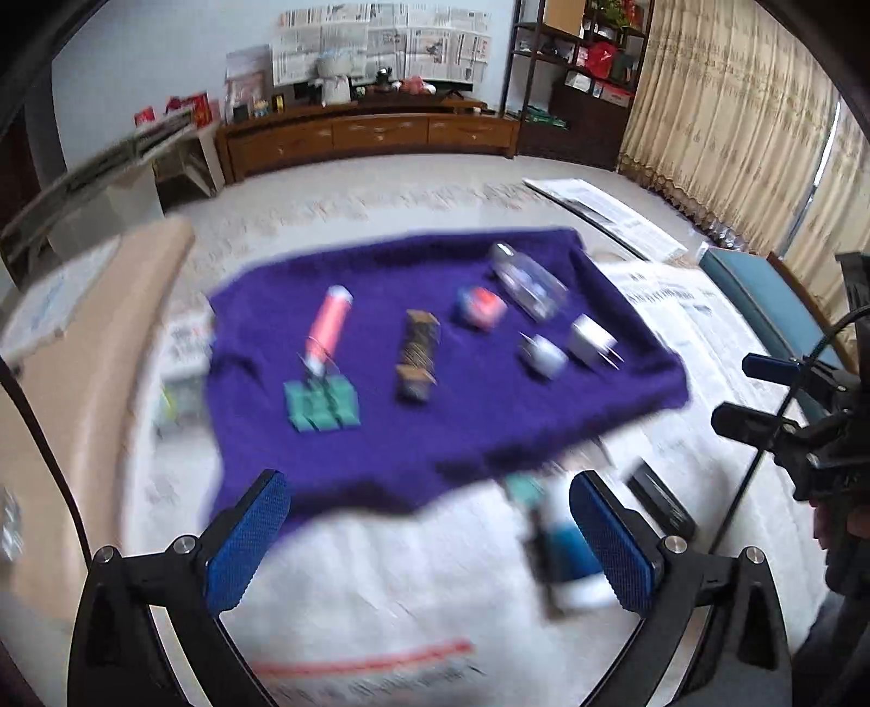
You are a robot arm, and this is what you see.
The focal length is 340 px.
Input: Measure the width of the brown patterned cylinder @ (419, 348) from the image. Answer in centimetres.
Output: 2.5 centimetres
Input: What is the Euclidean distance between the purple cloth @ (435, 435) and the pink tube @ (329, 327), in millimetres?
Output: 115 millimetres
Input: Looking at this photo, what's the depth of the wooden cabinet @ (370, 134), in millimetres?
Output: 1539 millimetres
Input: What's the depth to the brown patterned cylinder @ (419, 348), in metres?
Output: 0.240 metres
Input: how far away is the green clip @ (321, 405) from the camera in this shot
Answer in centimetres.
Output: 20.6 centimetres
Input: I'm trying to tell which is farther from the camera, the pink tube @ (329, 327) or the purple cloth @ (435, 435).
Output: the pink tube
